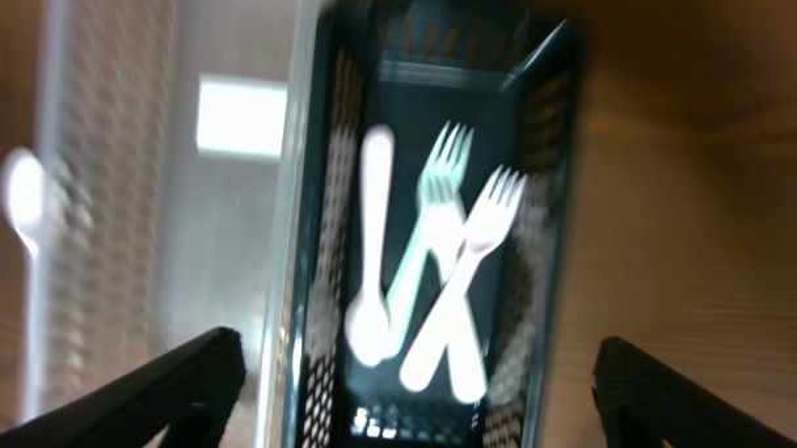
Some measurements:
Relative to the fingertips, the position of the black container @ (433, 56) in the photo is higher.
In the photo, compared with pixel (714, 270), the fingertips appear lower.
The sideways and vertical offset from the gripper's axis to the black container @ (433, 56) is 0.9 centimetres to the right and 4.9 centimetres up.
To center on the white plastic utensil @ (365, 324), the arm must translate left.
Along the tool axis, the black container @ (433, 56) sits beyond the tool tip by 20.1 centimetres.
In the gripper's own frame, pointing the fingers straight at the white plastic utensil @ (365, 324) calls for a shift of 3.5 centimetres to the left and 11.8 centimetres down.
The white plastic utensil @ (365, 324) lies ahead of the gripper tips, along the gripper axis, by 15.7 centimetres.
